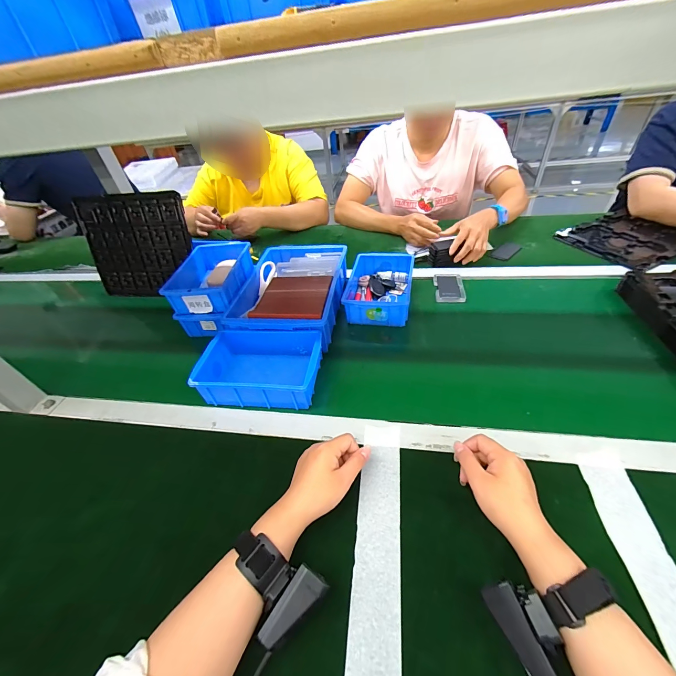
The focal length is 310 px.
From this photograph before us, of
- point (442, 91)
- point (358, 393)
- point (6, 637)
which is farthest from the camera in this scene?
point (442, 91)

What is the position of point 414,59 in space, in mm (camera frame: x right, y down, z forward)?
(358, -1297, 1422)

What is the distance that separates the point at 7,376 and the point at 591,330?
1.02 m

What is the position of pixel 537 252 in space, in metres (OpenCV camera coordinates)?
(0.504, -0.215, 0.771)

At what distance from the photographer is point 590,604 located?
0.25 metres

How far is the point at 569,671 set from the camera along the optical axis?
250 mm

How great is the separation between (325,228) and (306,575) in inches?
37.29

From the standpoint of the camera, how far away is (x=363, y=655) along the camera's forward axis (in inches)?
11.31

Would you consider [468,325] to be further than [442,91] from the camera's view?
No

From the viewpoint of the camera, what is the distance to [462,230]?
2.459 ft

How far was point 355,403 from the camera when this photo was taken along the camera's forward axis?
54.4 cm

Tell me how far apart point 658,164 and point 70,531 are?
1500mm

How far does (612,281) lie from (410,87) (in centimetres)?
142.1

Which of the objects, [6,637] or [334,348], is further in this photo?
[334,348]

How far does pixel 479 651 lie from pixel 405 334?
1.463 ft

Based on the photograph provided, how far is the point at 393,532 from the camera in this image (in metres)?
0.36

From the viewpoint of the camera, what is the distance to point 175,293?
60.8 centimetres

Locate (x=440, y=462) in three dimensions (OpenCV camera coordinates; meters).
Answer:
(0.136, 0.166, 0.407)

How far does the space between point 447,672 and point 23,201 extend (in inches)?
64.14

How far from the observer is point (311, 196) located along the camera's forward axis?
105.9 centimetres

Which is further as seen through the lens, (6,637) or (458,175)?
(458,175)

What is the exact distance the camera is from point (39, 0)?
0.967 ft

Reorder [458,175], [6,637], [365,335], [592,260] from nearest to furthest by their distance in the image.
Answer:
[6,637], [365,335], [592,260], [458,175]
